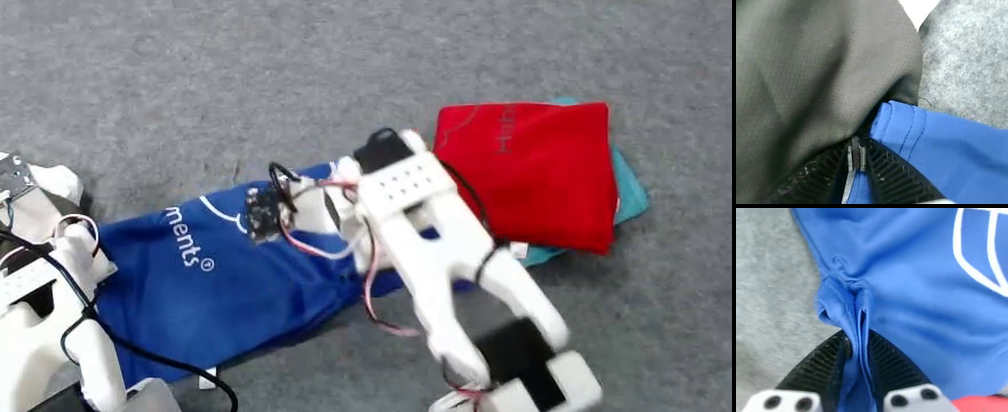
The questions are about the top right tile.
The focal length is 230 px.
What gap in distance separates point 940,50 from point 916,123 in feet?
0.14

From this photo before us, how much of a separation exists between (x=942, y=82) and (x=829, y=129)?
0.215ft

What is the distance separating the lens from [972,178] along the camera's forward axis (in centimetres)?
12.2

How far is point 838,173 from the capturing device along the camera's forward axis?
0.324ft

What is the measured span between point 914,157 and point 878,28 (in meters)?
0.07

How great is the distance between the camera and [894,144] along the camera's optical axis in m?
0.12

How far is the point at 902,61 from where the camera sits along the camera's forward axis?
0.353 feet

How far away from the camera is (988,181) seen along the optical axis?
0.12 meters

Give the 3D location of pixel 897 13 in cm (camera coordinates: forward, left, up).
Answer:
(10.9, -1.2, 4.1)

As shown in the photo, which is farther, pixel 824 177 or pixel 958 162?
pixel 958 162

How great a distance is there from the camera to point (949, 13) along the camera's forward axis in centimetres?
12.7

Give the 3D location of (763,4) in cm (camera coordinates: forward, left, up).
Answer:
(9.3, 4.3, 3.8)

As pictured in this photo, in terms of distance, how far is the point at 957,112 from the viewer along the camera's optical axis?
13.0cm

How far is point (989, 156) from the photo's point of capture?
0.12 meters

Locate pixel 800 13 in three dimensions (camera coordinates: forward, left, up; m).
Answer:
(0.098, 0.030, 0.037)

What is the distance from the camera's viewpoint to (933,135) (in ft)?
0.38

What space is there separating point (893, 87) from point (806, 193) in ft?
0.20

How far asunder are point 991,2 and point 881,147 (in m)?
0.10

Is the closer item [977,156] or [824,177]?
[824,177]

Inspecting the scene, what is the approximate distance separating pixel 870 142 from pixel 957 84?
0.189ft
